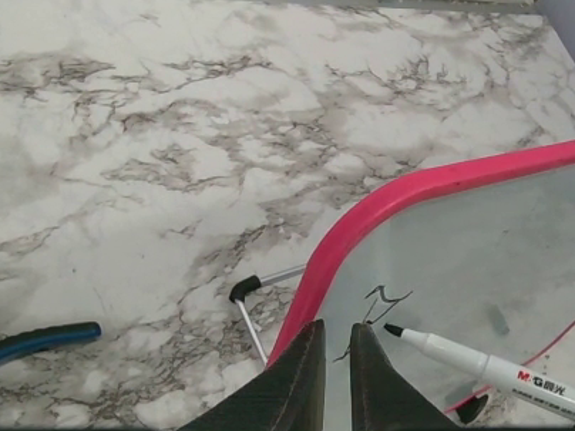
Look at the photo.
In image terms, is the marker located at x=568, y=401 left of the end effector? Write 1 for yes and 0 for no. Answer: 0
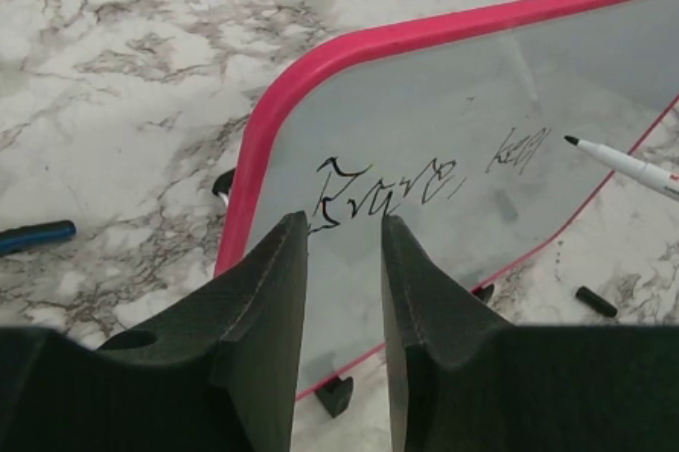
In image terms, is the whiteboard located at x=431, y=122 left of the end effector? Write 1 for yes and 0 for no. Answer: 0
